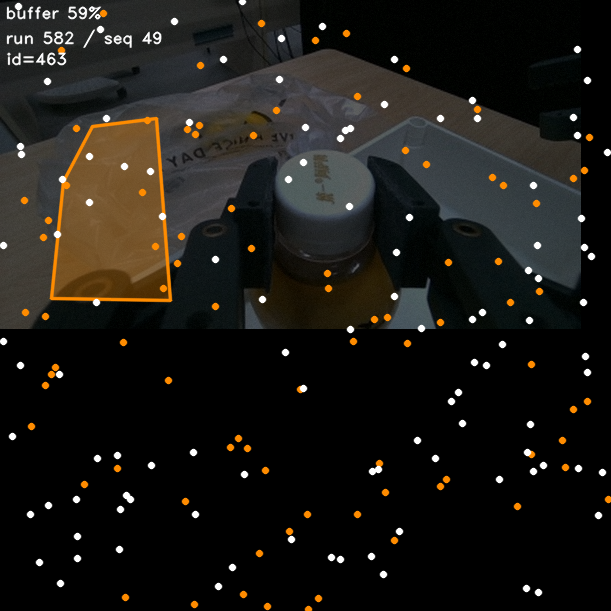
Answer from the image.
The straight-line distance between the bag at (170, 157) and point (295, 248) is 11.4 inches.
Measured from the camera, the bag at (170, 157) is 13.2 inches away.
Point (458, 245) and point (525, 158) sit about 16.2 inches from each other.
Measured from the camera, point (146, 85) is 73.6 inches away.
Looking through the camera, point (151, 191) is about 11.0 inches away.
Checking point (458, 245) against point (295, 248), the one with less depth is point (458, 245).
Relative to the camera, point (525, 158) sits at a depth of 14.8 inches.
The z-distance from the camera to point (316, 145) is 13.6 inches.
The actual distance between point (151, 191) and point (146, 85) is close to 72.6 inches.
